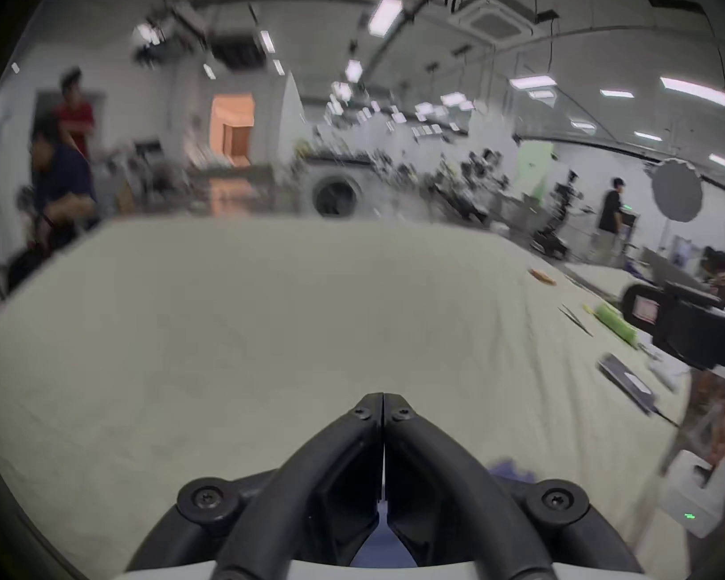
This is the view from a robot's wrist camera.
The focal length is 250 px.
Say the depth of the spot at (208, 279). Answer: Depth: 485 mm.
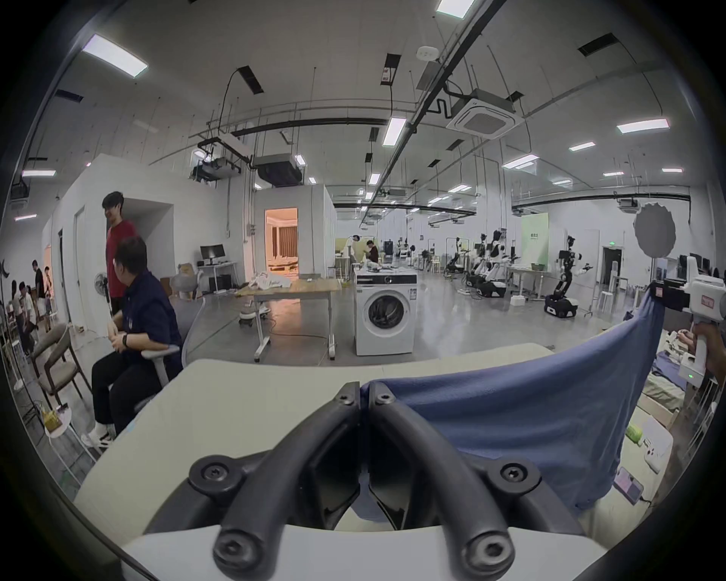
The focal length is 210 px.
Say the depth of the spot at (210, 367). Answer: Depth: 834 mm.
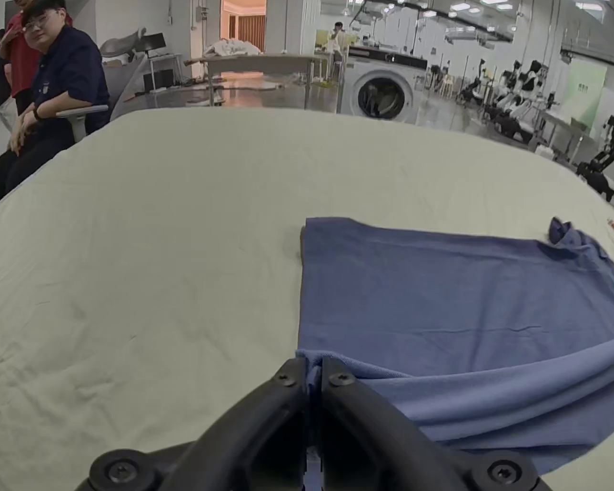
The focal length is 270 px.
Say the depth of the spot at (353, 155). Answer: Depth: 575 mm.
